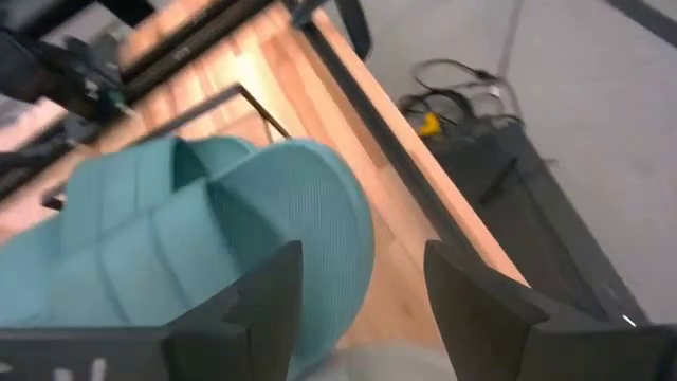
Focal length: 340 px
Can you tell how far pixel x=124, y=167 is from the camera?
23 cm
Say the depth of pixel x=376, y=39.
158 cm
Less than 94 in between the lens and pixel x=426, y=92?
Yes
